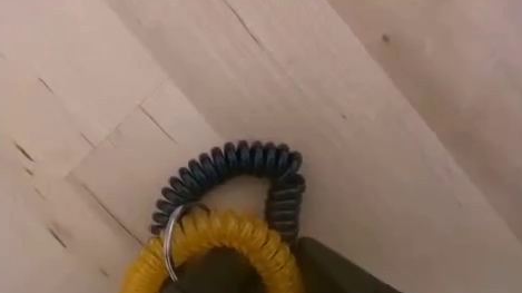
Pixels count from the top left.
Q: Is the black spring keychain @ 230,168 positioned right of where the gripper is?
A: no
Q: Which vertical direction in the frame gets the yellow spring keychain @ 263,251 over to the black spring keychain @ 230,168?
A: up
